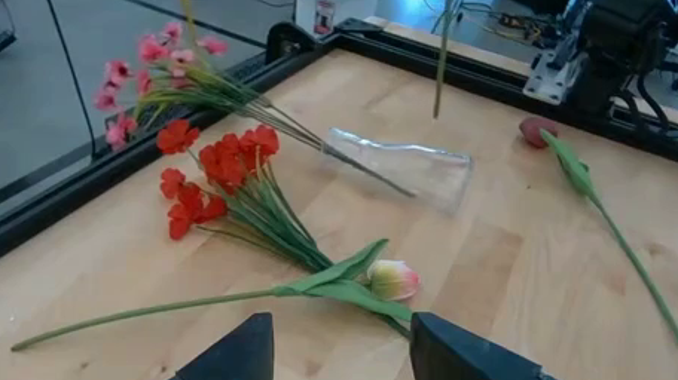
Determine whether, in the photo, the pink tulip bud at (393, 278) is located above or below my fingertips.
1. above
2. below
1

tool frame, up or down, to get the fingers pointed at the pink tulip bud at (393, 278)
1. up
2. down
2

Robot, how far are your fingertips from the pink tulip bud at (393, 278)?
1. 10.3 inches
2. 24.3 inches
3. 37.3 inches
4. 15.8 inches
1

